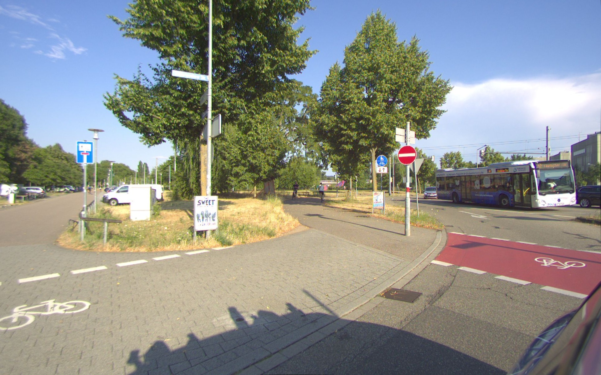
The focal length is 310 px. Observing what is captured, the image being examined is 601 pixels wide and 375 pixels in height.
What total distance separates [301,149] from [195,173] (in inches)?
483

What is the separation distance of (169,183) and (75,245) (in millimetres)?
28866

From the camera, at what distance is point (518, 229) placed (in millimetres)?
10715

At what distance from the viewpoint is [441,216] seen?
617 inches

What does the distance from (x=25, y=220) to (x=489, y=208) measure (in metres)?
26.3

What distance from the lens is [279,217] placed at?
43.8ft

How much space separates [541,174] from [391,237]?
45.4 ft

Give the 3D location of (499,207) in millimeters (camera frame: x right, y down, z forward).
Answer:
(13734, 1504, 21061)

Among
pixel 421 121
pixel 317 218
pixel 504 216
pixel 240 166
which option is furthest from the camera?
pixel 240 166

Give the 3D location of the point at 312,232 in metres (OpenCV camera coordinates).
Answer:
(0.51, 1.49, 9.94)

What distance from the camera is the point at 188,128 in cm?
1189

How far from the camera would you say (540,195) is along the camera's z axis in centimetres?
1791

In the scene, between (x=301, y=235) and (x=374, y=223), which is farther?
(x=374, y=223)

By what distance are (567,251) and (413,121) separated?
11.6 m

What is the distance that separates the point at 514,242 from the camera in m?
8.31

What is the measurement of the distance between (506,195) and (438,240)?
1542 centimetres

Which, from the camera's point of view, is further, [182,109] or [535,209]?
[535,209]

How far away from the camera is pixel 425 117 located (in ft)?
58.4

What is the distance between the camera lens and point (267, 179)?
29.6 meters

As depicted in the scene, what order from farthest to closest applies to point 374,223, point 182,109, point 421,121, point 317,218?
point 421,121, point 317,218, point 374,223, point 182,109

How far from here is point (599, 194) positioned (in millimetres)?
19580

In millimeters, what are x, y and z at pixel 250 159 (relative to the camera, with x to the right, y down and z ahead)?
(-4144, -2135, 27984)

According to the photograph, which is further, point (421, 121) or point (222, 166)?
point (222, 166)
